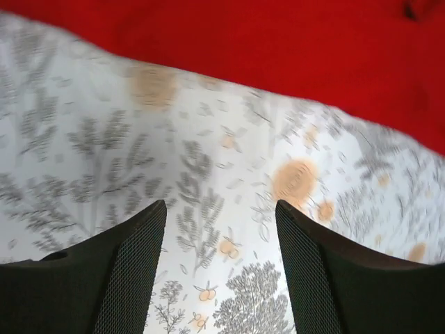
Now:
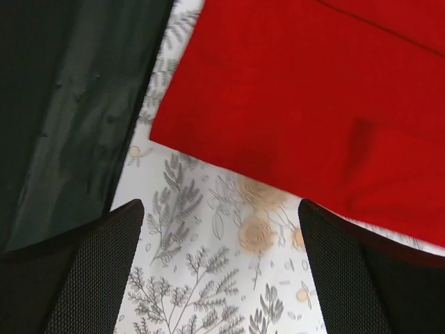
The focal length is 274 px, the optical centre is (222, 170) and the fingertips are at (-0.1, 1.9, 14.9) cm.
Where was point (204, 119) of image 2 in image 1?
out of view
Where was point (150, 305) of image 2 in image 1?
[46, 215]
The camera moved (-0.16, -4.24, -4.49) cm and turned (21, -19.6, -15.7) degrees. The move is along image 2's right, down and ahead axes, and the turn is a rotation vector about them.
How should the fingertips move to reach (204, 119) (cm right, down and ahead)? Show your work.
Match in image 1: out of view, so can't triangulate
Depth ≈ 20.8 cm
Right of the camera = (x − centre x) × depth ÷ focal length = (204 − 222) × 20.8 ÷ 274 = -1.4 cm
Down from the camera = (y − centre y) × depth ÷ focal length = (119 − 170) × 20.8 ÷ 274 = -3.9 cm
From the fingertips = (right, down, depth) − fingertips = (-1.4, -3.9, 20.8) − (-0.1, 1.9, 14.9) = (-1.3, -5.8, 5.9) cm
If I closed now, would that point be between the fingertips? no
